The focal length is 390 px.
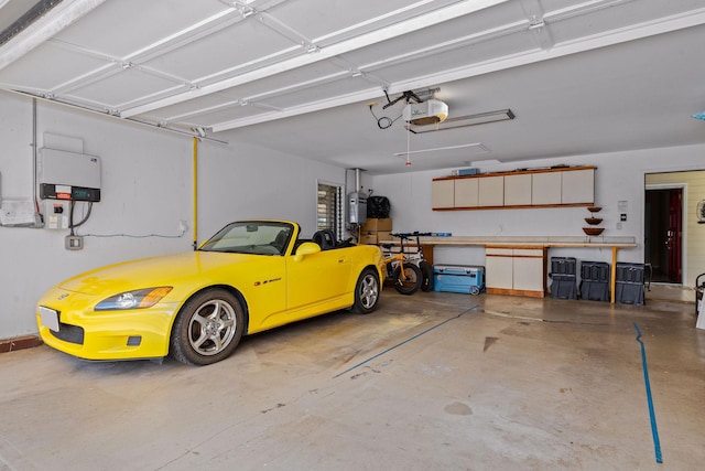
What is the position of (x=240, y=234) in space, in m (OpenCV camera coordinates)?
(-1.22, -0.01, 4.28)

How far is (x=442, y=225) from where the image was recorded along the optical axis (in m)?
8.34

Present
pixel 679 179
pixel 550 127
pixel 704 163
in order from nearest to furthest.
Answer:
pixel 550 127
pixel 704 163
pixel 679 179

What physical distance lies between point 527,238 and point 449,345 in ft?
15.0

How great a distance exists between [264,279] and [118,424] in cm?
156

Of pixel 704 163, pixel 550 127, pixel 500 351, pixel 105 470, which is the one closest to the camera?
pixel 105 470

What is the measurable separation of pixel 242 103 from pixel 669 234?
31.9 feet

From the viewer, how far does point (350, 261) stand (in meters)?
4.61

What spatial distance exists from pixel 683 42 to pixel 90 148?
17.3 ft

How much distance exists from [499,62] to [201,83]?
7.95 feet

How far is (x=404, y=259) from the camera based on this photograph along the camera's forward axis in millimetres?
6953

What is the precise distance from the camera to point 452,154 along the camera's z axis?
22.0 feet

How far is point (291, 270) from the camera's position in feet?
12.2

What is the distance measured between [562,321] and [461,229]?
11.9ft

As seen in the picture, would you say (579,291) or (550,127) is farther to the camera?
(579,291)

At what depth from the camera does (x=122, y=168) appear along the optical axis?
4395 mm

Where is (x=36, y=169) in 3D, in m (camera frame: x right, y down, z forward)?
(-3.02, -0.63, 3.74)

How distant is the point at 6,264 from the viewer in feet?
11.7

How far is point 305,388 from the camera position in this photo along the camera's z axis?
8.52ft

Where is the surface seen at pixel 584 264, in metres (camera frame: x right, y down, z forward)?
(3.79, 0.47, 6.40)

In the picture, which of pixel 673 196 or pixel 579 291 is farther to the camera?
pixel 673 196

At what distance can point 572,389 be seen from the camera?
261 centimetres

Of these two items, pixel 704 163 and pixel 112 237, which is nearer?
pixel 112 237
